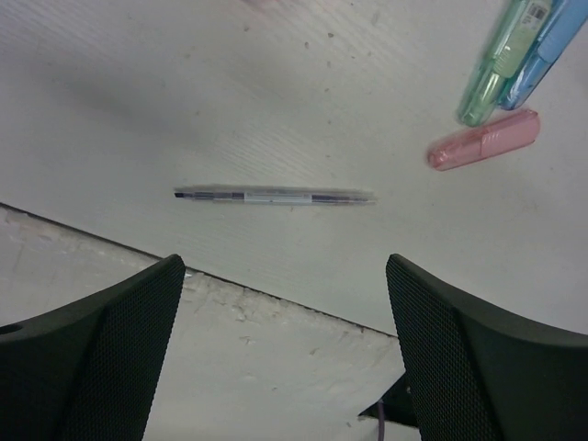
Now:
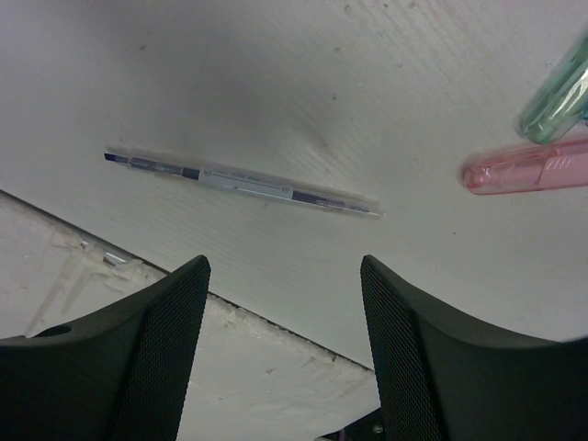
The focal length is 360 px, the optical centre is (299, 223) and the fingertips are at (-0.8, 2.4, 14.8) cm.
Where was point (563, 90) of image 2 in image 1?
[479, 88]
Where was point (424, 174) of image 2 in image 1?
[400, 164]
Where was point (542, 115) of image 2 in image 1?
[471, 107]
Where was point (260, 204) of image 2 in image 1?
[288, 209]
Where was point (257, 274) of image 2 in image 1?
[292, 267]
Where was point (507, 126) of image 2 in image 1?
[450, 119]
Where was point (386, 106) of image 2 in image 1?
[365, 121]
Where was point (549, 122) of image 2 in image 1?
[477, 111]
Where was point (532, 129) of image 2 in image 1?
[466, 117]
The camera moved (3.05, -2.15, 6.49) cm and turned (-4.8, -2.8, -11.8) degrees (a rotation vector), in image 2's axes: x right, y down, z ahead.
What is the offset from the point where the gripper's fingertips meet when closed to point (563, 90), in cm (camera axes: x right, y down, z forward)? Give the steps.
Match in image 1: (479, 88)
Lens distortion: small
With the camera's turn undone = (479, 88) rotated by (4.8, 2.8, 11.8) degrees = (536, 93)
Parallax in x = 536 − 563 = -27 px
Pixels from centre = 536 − 299 = 237 px
Depth = (focal length × move right − pixels from centre × move ahead) / parallax = (360 × 3.05 − 237 × 6.49) / (-27) = (1098 − 1538.13) / (-27) = -440.13 / (-27) = 16.3 cm
Right of the camera ≈ 12.2 cm
Down from the camera ≈ -6.1 cm
Offset = (right, down, depth) − fingertips = (12.2, -6.1, 16.3) − (-0.8, 2.4, 14.8) = (13.0, -8.5, 1.5) cm
Between the fingers? no
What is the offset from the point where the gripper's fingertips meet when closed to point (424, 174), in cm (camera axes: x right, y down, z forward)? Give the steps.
Match in image 1: (400, 164)
Lens distortion: small
With the camera's turn undone = (400, 164) rotated by (4.8, 2.8, 11.8) degrees = (434, 156)
Parallax in y = 156 − 174 = -18 px
Pixels from centre = 156 − 223 = -67 px
Depth = (focal length × move down − pixels from centre × move ahead) / parallax = (360 × (-2.15) − (-67) × 6.49) / (-18) = (-774 − (-434.83)) / (-18) = -339.17 / (-18) = 18.8 cm
Right of the camera = (x − centre x) × depth / focal length = (424 − 299) × 18.8 / 360 = 6.5 cm
Down from the camera = (y − centre y) × depth / focal length = (174 − 223) × 18.8 / 360 = -2.6 cm
Offset = (right, down, depth) − fingertips = (6.5, -2.6, 18.8) − (-0.8, 2.4, 14.8) = (7.3, -5.0, 4.0) cm
Between the fingers? no
